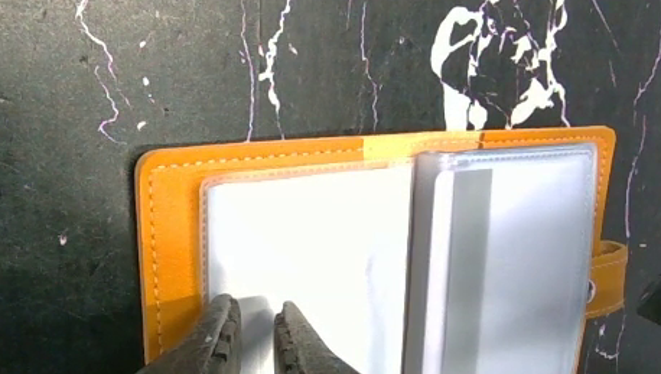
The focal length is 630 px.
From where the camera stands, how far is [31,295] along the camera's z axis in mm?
123

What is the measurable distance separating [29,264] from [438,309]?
10.7 cm

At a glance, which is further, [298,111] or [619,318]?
[619,318]

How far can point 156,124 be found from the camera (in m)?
0.13

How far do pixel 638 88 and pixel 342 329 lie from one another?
0.14 meters

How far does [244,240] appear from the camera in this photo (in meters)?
0.14

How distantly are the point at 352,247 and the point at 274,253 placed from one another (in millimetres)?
23

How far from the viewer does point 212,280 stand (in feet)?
0.47

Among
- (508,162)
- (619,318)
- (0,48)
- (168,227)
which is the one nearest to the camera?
(0,48)

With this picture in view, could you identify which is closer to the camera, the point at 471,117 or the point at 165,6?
the point at 165,6

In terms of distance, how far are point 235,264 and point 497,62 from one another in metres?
0.10

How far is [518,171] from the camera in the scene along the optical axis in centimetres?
18.3

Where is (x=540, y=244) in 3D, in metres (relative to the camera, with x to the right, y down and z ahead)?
(0.062, 0.018, 0.193)

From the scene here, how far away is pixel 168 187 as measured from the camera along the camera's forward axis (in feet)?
0.45

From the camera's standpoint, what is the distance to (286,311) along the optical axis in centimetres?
13.4

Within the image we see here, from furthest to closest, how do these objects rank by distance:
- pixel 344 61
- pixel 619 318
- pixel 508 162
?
1. pixel 619 318
2. pixel 508 162
3. pixel 344 61

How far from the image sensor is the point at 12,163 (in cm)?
11.8

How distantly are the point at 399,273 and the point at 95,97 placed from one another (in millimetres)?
92

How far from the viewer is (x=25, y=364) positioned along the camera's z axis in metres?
0.12

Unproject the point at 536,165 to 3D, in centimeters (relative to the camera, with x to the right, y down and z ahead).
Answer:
(5.8, -0.6, 18.7)

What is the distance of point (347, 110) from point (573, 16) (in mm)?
90

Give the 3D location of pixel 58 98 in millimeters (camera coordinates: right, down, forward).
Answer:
(-55, -18, 122)

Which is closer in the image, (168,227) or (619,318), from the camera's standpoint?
(168,227)
